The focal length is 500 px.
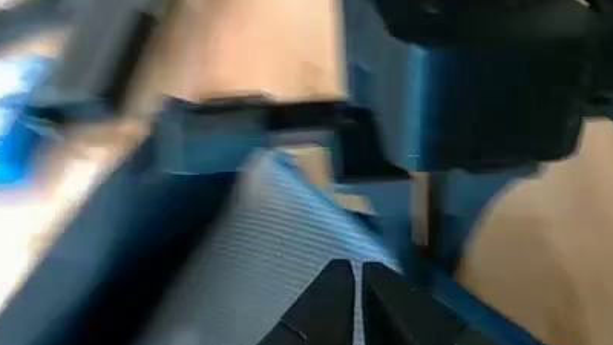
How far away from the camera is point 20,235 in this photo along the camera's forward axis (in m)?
0.456

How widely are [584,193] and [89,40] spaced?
46.6 centimetres

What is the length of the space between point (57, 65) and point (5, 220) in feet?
0.532

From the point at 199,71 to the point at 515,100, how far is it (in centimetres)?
39.3

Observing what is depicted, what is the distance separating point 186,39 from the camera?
508 mm

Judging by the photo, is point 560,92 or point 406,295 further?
point 560,92

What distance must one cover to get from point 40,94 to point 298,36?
0.261 meters

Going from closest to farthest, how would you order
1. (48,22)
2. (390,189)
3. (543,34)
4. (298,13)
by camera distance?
1. (543,34)
2. (390,189)
3. (298,13)
4. (48,22)

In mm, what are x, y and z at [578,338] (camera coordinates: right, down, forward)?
(130, 79, 230)

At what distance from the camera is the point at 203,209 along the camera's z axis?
300mm

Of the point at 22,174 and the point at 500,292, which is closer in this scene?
the point at 500,292

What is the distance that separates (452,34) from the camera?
0.365 ft

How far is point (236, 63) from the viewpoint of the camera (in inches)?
17.78

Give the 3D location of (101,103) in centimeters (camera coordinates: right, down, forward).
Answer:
(-18.7, -6.3, 45.8)

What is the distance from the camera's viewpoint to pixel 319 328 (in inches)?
2.75

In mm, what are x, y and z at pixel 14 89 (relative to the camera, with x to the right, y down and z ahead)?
(-299, -84, 513)

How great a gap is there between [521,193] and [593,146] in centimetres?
4.8

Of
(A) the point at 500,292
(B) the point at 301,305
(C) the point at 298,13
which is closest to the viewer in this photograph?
(B) the point at 301,305

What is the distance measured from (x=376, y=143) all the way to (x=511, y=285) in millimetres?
134

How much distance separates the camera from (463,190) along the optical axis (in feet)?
0.581

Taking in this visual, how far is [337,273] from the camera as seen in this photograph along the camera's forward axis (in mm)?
94

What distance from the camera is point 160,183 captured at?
274mm

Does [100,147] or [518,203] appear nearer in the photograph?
[518,203]
